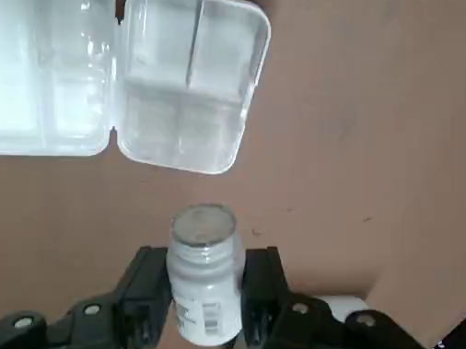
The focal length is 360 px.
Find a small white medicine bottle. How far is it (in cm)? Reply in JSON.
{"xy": [203, 269], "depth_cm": 11.5}
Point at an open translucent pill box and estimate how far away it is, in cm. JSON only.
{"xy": [192, 79], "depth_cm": 20.3}
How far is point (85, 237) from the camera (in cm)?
29.0
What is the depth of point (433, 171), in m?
0.30
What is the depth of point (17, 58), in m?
0.18
